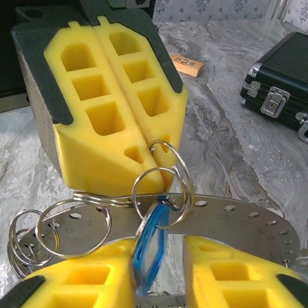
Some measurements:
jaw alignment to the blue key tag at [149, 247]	Left: 0 centimeters, up: 1 centimeter
